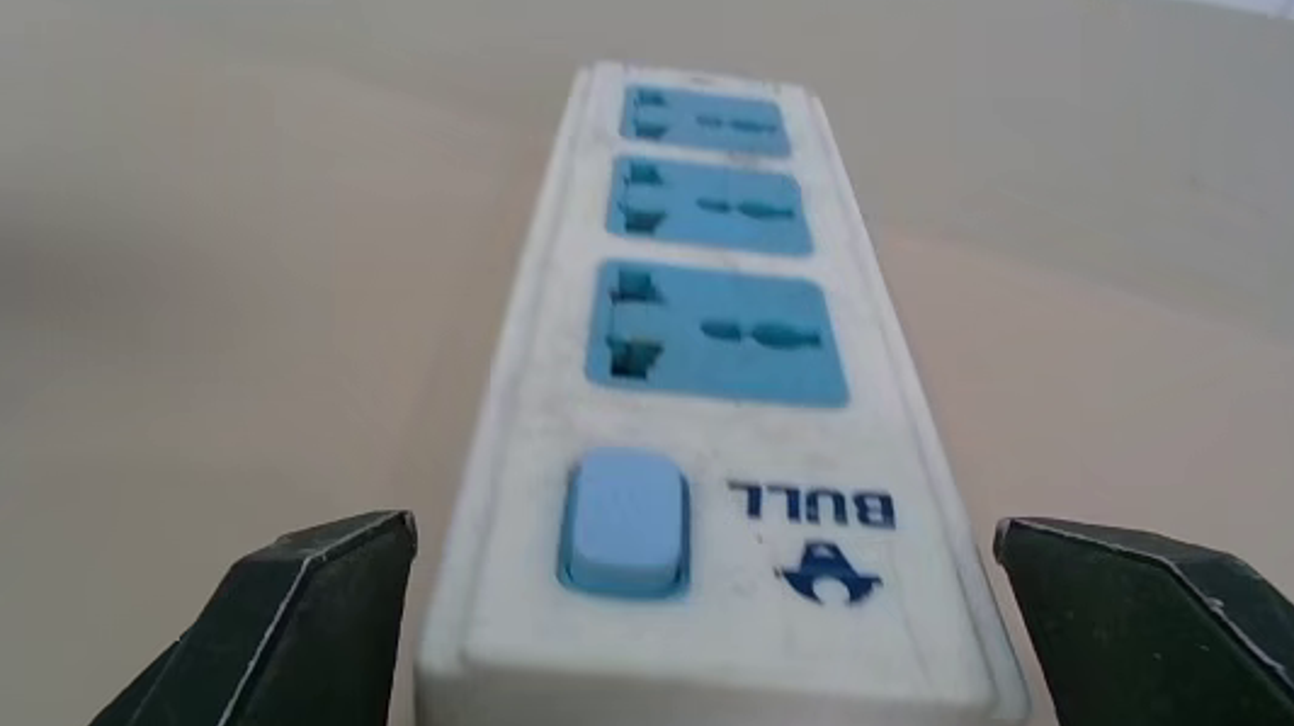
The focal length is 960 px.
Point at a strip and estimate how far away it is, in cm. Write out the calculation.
Location: (719, 520)
Edges: (471, 451), (989, 589)
Apparent span = √((989 − 471)² + (589 − 451)²) = 536 px
True span ≈ 5.8 cm
Depth = focal length × true span ÷ apparent span = 960 × 5.8 ÷ 536 = 10.4 cm
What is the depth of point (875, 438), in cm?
11.6
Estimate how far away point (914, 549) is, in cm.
10.1
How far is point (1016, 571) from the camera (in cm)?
10.2
